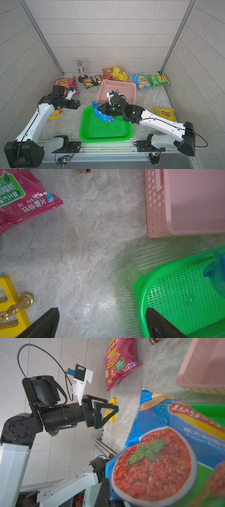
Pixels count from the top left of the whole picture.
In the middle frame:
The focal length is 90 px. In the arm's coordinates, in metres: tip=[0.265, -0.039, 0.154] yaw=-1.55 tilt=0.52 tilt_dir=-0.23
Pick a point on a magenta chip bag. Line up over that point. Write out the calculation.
Magenta chip bag: pixel (7, 201)
Spot straight below the gripper: (94, 279)
Offset right in the picture ≈ -0.153 m
Offset up in the picture ≈ 0.142 m
Picture right, in the arm's axes = (cos(yaw), sin(yaw)) = (cos(-1.55), sin(-1.55)) = (0.021, -1.000)
Picture up, in the arm's axes = (-sin(yaw), cos(yaw)) = (1.000, 0.021)
Move = offset right · picture right + offset up · picture up = -0.153 · (0.021, -1.000) + 0.142 · (1.000, 0.021) = (0.139, 0.156) m
New position = tip + move = (0.265, -0.039) + (0.139, 0.156) = (0.404, 0.117) m
Distance to move = √(0.139² + 0.156²) = 0.209 m
Lined up already (within 0.02 m)? 0.209 ≥ 0.02, so no
